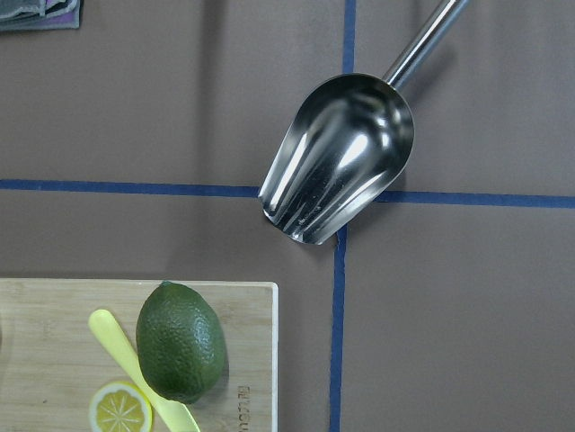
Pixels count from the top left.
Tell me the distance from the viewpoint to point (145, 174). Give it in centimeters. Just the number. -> 39.1
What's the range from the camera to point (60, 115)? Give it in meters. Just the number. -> 0.403
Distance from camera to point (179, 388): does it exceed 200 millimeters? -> Yes
